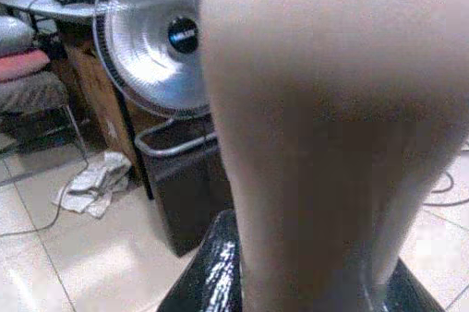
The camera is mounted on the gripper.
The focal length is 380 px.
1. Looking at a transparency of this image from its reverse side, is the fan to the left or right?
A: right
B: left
A
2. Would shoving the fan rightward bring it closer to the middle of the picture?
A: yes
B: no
A
